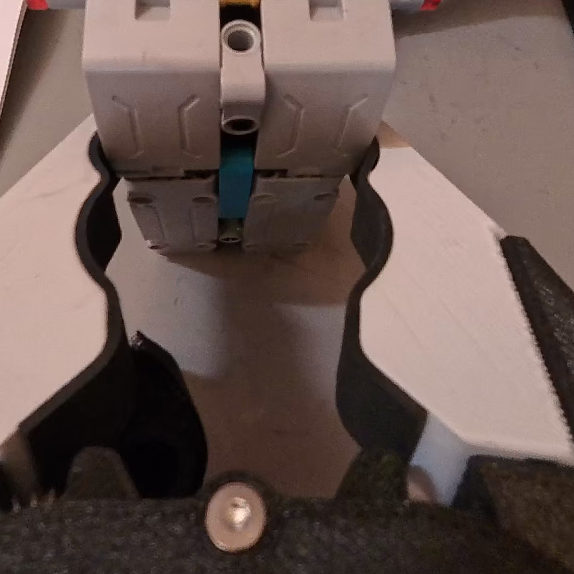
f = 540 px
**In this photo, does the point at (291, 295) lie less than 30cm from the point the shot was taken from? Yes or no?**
Yes.

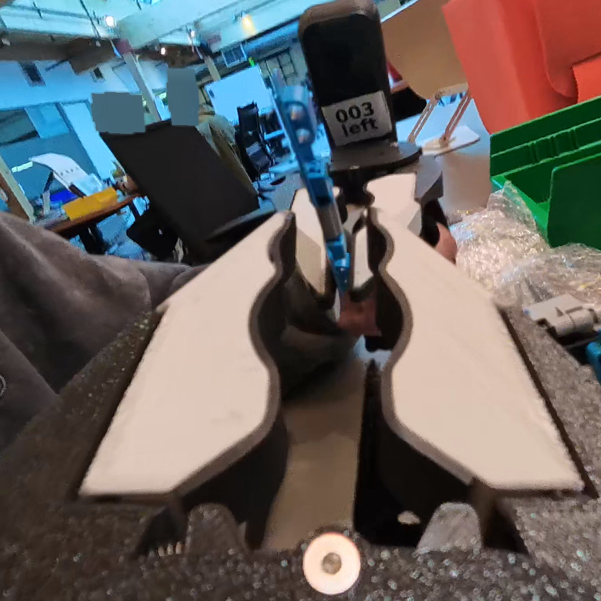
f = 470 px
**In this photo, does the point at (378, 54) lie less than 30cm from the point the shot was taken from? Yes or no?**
Yes.

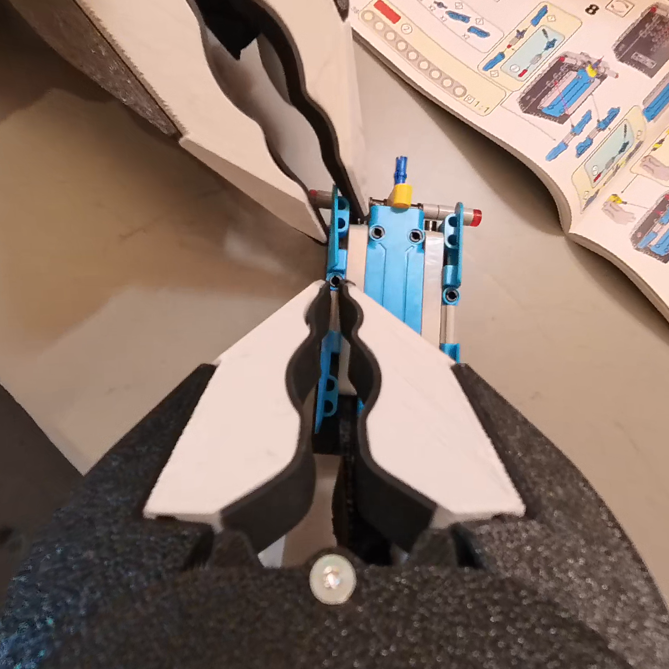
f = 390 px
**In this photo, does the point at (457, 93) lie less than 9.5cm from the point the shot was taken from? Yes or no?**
No.

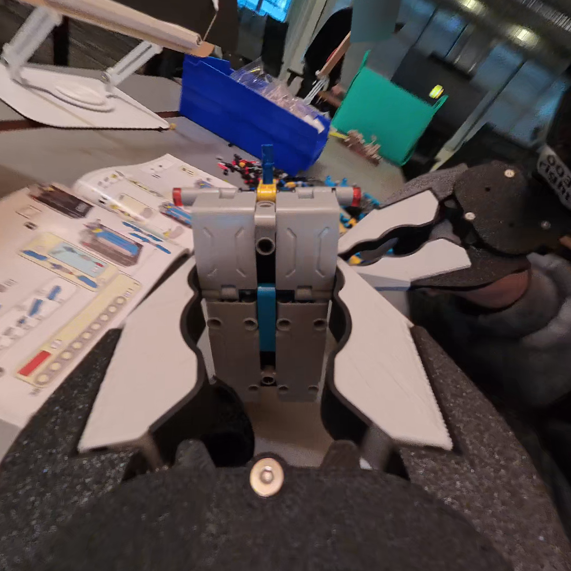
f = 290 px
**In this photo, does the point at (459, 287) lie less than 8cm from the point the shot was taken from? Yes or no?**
No.

